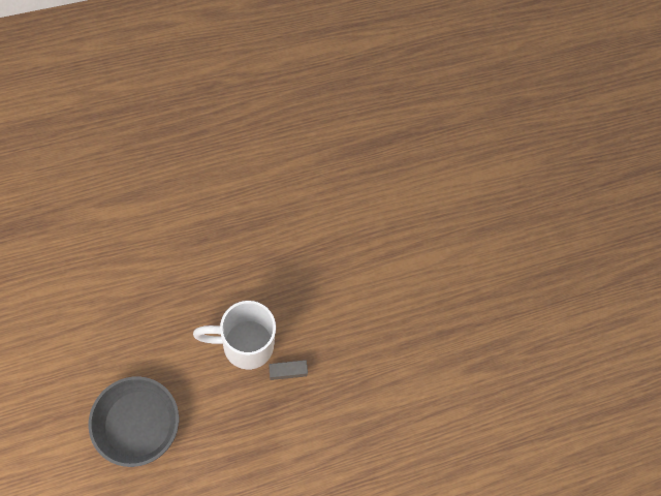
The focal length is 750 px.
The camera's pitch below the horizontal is 70°.
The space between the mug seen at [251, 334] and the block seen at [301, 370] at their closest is 0.7 centimeters.
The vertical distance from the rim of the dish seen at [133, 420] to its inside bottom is 3.5 centimeters.
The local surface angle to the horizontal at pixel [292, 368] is 0°.
